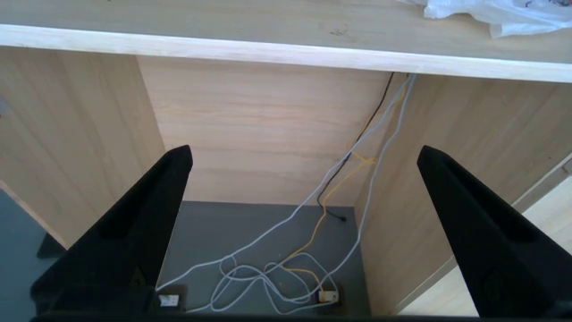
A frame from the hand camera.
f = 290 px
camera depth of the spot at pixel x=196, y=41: 9.5 inches.
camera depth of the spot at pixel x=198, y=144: 40.2 inches.
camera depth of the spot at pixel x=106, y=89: 26.5 inches.
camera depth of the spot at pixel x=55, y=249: 42.8 inches.
